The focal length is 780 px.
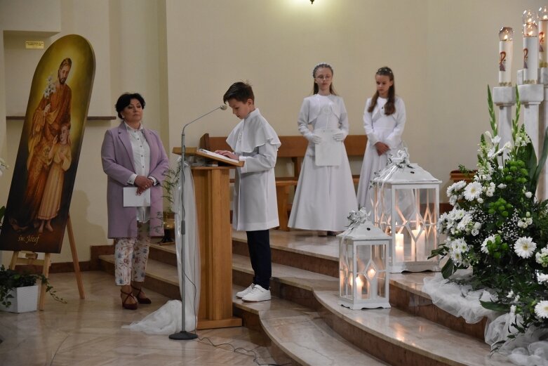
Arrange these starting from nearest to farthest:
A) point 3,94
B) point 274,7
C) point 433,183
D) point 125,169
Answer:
1. point 433,183
2. point 125,169
3. point 3,94
4. point 274,7

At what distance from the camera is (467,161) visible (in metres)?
8.97

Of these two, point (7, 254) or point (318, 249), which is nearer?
point (318, 249)

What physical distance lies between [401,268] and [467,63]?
4.82 m

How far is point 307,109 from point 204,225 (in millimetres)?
2150

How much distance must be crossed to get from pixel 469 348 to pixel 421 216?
4.60 ft

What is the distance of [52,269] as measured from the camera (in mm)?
7770

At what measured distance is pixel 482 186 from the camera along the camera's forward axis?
12.5 ft

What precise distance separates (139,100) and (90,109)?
2044 millimetres

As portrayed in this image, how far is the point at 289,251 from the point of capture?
6.12 m

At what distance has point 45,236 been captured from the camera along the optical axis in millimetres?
5910

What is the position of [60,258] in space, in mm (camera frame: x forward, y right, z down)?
(7816, -2138, 760)

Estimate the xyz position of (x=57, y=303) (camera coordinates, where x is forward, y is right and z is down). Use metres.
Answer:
(6.25, -1.74, 0.96)

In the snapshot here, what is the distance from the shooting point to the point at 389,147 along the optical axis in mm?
7020

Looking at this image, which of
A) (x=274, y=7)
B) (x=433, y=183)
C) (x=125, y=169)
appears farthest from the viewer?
(x=274, y=7)

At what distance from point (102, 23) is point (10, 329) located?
3.79 metres

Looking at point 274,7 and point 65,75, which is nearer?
point 65,75

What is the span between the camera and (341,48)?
873 cm

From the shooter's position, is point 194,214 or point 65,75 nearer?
point 194,214

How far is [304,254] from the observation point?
591 cm

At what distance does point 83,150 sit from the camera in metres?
7.85

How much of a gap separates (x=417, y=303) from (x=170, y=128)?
4.39m

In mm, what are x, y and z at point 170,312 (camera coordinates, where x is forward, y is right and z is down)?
(5285, -699, 880)
